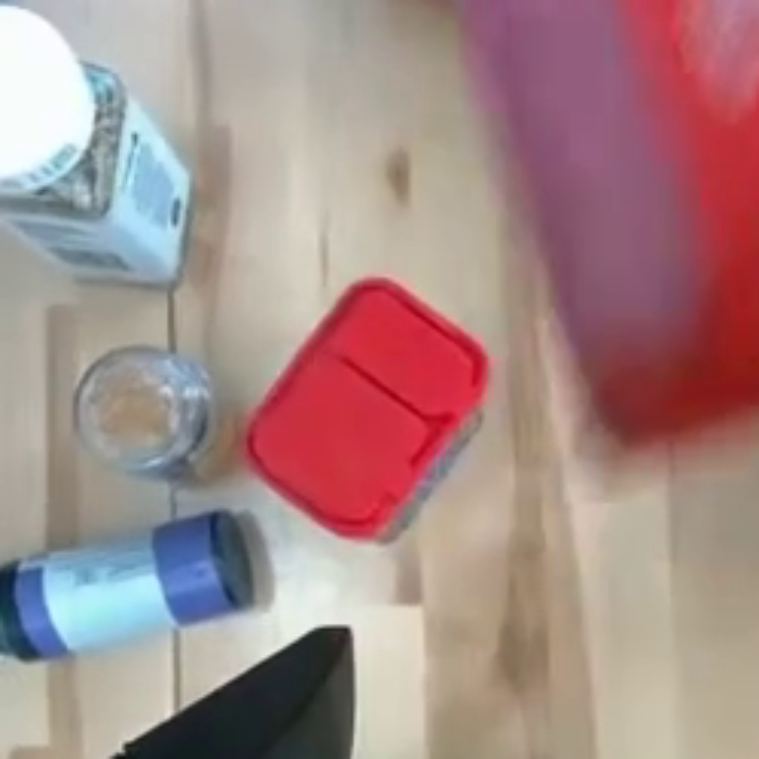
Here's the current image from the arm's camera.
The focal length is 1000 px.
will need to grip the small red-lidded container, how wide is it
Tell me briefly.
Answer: Around 0.051 metres, I'd say.
